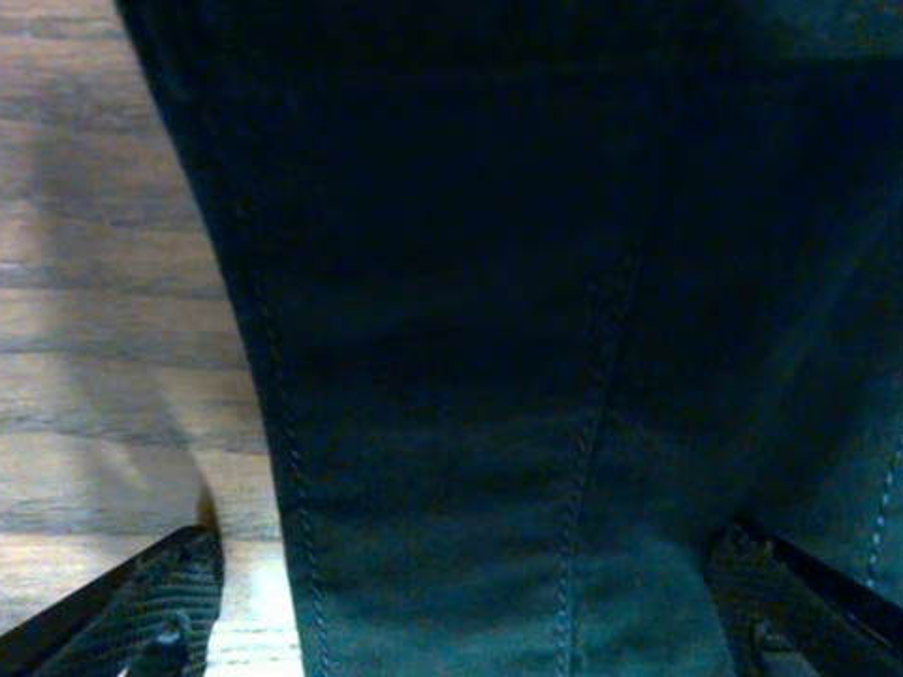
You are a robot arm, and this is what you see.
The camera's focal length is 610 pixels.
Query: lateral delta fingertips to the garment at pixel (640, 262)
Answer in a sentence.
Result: Measured sideways from the fingers, the position of the garment is 26 millimeters to the right.
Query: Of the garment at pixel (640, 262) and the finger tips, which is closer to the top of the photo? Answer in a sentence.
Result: The garment at pixel (640, 262) is nearer the top of the photo than the finger tips.
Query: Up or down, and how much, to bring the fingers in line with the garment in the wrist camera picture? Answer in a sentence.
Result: From the hand camera's perspective, the garment is offset from the gripper centerline by 44 millimeters up.
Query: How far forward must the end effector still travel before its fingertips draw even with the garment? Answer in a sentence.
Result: The forward offset of the garment from the gripper's fingertips along the gripper's axis is 13 millimeters.
